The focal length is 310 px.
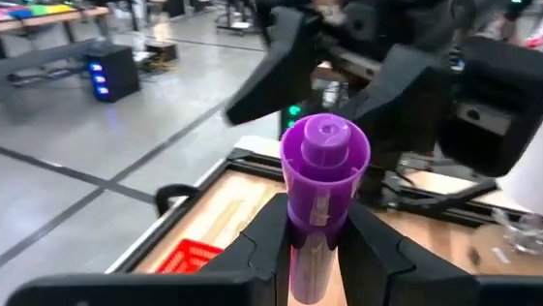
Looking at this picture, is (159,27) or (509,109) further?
(159,27)

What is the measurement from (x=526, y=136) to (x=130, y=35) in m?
5.266

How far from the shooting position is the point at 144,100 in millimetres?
3496

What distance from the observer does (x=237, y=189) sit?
77.1 centimetres

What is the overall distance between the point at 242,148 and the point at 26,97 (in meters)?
3.677

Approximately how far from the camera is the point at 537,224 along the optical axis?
1.716 ft

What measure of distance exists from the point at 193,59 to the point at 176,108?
5.927 feet

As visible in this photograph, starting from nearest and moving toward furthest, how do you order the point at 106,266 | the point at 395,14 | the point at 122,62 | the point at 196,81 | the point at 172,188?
the point at 395,14 → the point at 172,188 → the point at 106,266 → the point at 122,62 → the point at 196,81

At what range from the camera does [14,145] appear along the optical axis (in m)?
2.600

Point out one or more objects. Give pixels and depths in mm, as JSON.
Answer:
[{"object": "purple marker", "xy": [319, 198], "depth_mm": 71}]

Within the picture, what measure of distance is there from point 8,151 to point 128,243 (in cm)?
159.7

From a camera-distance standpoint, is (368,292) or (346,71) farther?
(346,71)

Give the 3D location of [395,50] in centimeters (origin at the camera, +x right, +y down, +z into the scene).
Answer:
(6.0, -5.0, 14.9)

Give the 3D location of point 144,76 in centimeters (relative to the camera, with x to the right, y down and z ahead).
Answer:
(-161.7, -97.1, 410.4)

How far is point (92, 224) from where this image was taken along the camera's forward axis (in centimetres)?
184.5

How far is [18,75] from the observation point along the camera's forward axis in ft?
11.813

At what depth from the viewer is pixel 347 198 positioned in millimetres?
74

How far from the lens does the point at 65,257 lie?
163.8 centimetres
